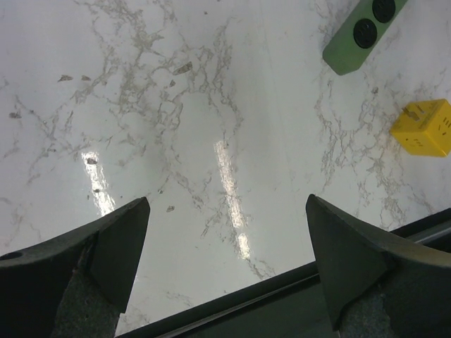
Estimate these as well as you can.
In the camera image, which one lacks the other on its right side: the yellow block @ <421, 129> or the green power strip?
the yellow block
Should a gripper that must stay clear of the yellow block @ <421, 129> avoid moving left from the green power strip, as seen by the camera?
no
